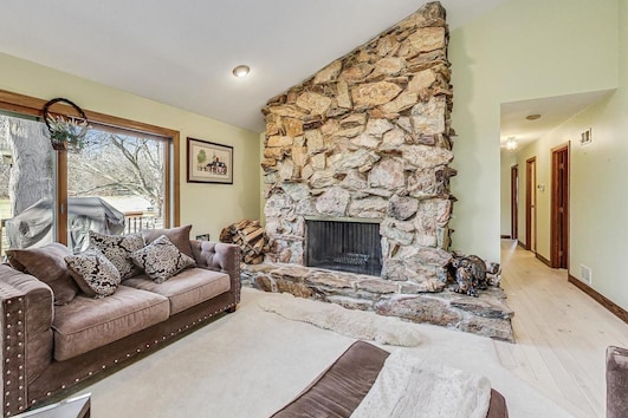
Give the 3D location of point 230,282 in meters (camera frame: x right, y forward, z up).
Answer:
(-0.81, 2.88, -0.72)

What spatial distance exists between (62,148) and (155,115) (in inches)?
42.4

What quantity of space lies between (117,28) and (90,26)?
189 mm

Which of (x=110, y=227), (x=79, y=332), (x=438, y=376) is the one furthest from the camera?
(x=110, y=227)

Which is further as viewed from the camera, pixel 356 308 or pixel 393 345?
pixel 356 308

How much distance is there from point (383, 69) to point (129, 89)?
278 cm

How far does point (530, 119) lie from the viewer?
4661mm

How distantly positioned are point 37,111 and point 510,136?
667 centimetres

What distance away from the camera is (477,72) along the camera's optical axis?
12.4ft

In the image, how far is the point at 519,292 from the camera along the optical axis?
3867 millimetres

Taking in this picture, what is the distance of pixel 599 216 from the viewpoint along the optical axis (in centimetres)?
376

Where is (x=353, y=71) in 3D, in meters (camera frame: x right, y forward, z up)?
(0.45, 3.83, 1.64)

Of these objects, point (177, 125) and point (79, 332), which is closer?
point (79, 332)

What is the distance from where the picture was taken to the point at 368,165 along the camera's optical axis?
145 inches

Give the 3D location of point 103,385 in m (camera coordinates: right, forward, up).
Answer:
(-1.33, 1.81, -1.12)

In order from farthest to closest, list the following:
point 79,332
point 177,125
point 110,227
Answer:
point 177,125, point 110,227, point 79,332

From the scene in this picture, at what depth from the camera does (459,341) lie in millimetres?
2610

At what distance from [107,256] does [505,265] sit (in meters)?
5.74

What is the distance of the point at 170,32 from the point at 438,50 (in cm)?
266

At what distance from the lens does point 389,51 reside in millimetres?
3676

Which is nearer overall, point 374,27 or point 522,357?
point 522,357

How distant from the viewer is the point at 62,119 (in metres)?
2.59

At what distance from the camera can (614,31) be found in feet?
11.2
